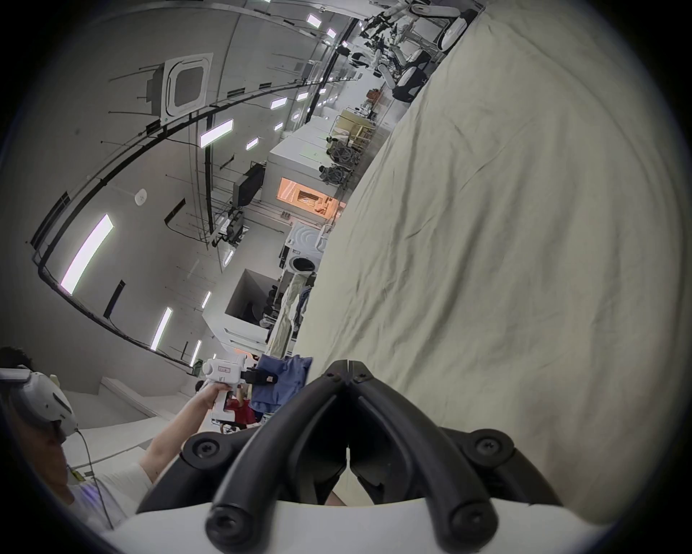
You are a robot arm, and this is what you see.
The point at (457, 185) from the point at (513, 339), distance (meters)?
approximately 0.20 m
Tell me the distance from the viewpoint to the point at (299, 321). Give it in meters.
approximately 1.56 m
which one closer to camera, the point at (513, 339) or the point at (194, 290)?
the point at (513, 339)
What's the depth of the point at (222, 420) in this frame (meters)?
approximately 0.43 m
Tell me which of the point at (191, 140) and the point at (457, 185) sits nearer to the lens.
the point at (457, 185)
